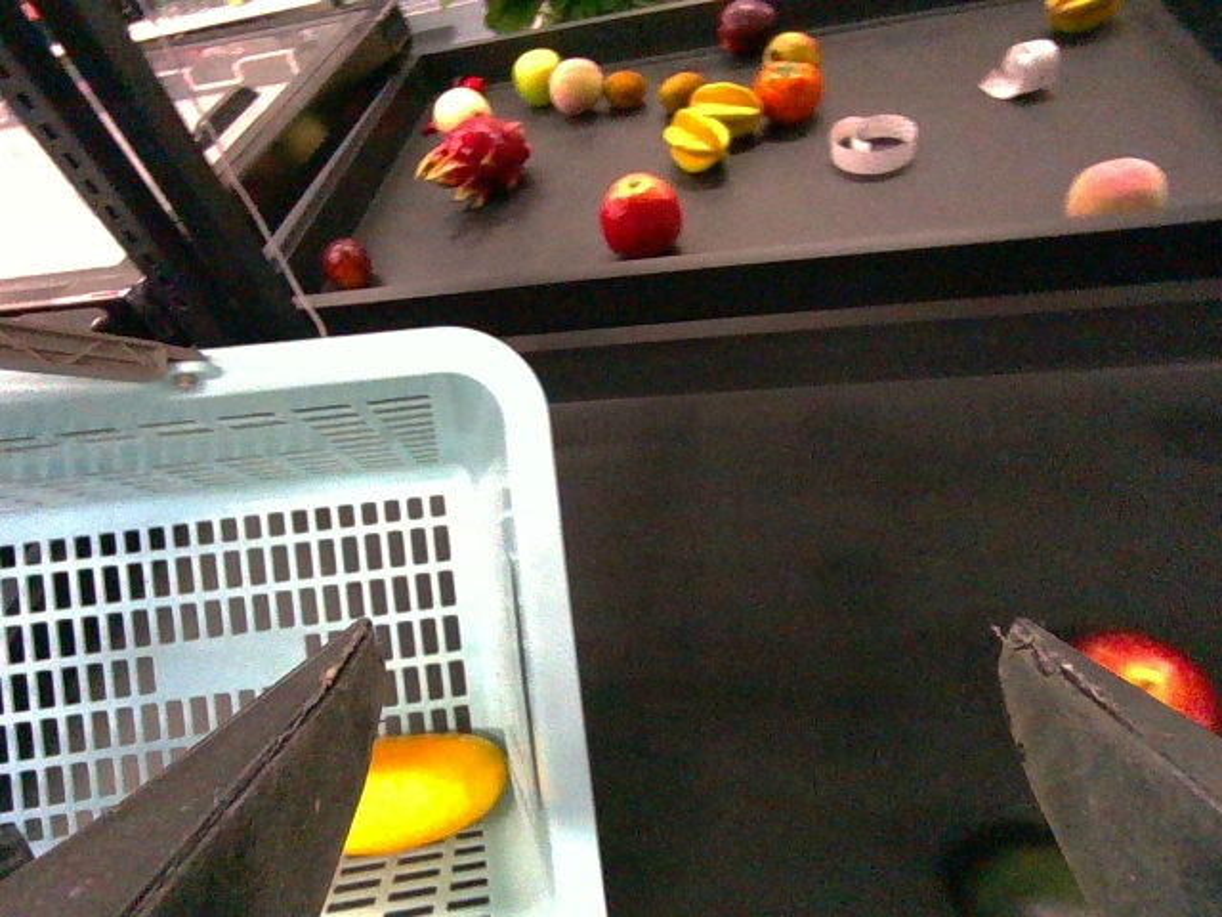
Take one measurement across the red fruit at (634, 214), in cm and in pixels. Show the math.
Actual size ≈ 9.0 cm
Opposite edges: (600, 214), (680, 214)
Size in the image = 680 − 600 = 80 px
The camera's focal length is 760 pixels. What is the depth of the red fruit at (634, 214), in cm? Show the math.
Depth = focal length × actual size ÷ size in the image = 760 × 9.0 ÷ 80 = 85.5 cm
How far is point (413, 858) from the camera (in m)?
0.413
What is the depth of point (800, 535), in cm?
60.2
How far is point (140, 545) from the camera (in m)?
0.441
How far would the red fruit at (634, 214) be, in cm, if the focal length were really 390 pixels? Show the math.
Depth = focal length × actual size ÷ size in the image = 390 × 9.0 ÷ 80 = 43.9 cm
